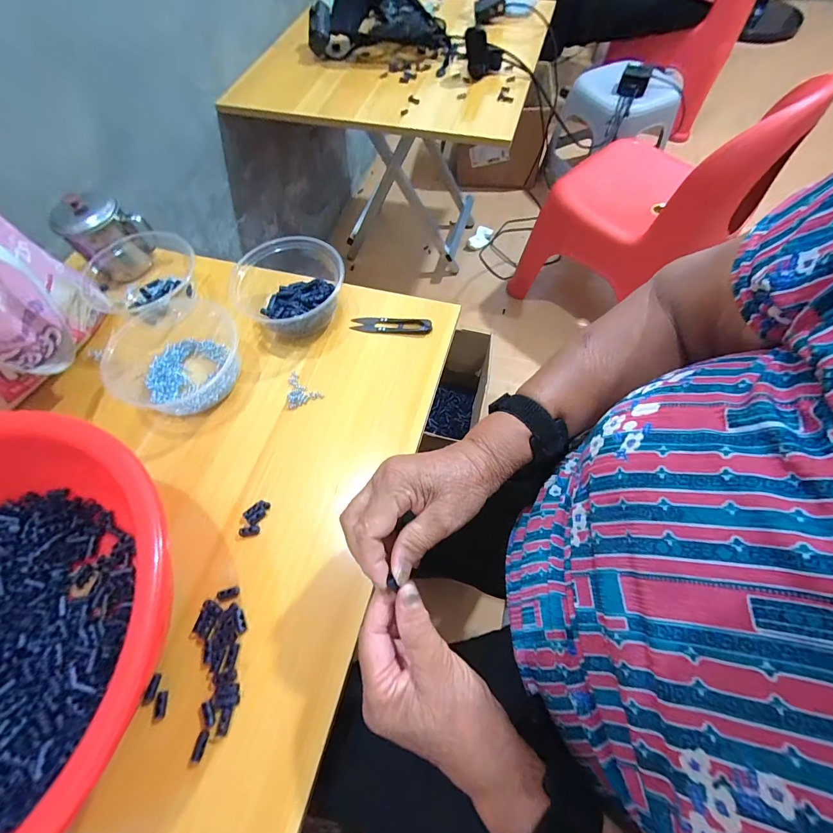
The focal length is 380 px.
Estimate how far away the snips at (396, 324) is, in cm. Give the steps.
Edges: (352, 324), (432, 327)
True size ≈ 10.2 cm
Size in pixels = √((432 − 352)² + (327 − 324)²) = 80 px
Distance from the camera = focal length × true size / size in pixels = 380 × 10.2 / 80 = 48.4 cm
